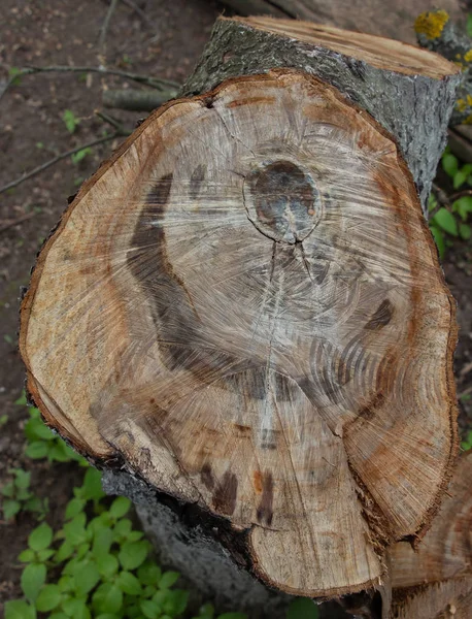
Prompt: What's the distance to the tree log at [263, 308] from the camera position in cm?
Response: 61.6

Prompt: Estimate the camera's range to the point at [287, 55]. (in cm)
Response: 69.9

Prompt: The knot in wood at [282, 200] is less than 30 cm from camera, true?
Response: nope

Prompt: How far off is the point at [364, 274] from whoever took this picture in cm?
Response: 62.9

